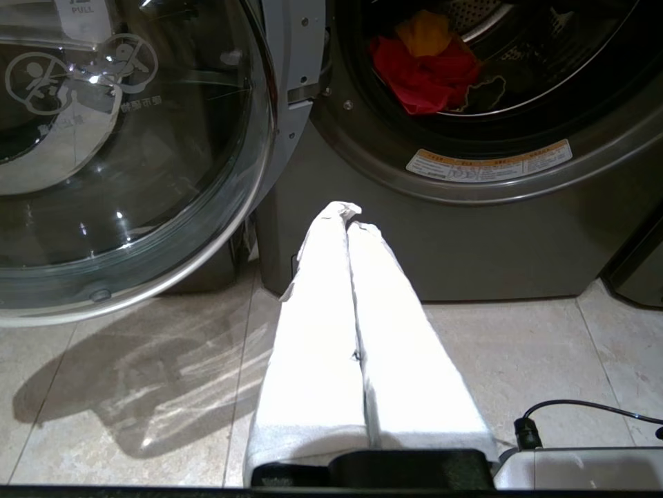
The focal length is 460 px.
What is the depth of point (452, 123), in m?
0.677
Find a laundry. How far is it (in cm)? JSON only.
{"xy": [428, 80], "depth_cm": 72.7}
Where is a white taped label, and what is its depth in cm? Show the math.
Pixel: (437, 167)
Endpoints: (406, 169), (572, 157)
Span in pixels = sqrt((572 - 406)^2 + (169 - 157)^2) = 166 px
Actual span ≈ 23.6 cm
Depth = focal length * actual span / span in pixels = 460 * 23.6 / 166 = 65.4 cm
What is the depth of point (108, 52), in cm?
38.4
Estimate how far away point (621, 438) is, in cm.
72.2
